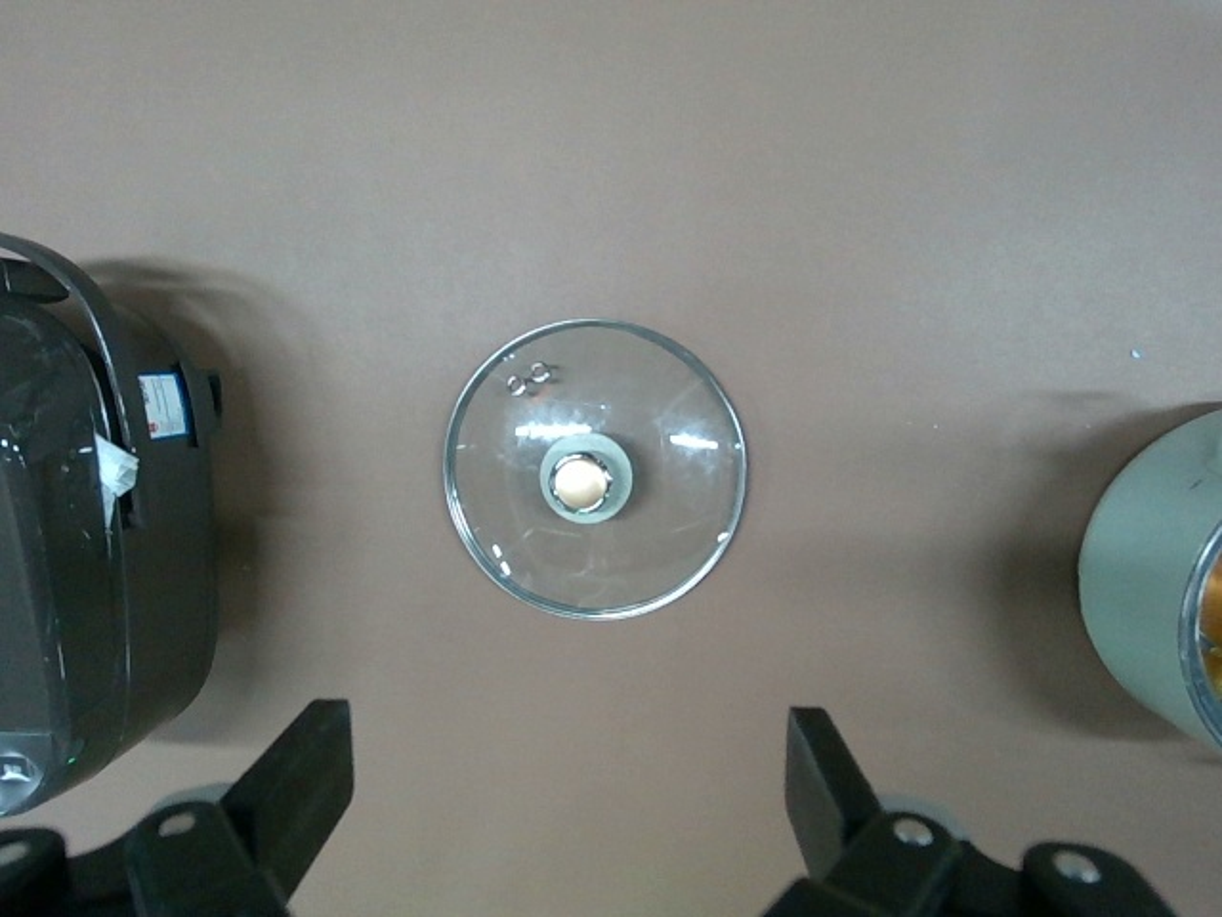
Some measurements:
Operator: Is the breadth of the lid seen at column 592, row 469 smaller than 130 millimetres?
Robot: no
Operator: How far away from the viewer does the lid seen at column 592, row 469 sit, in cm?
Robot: 53.5
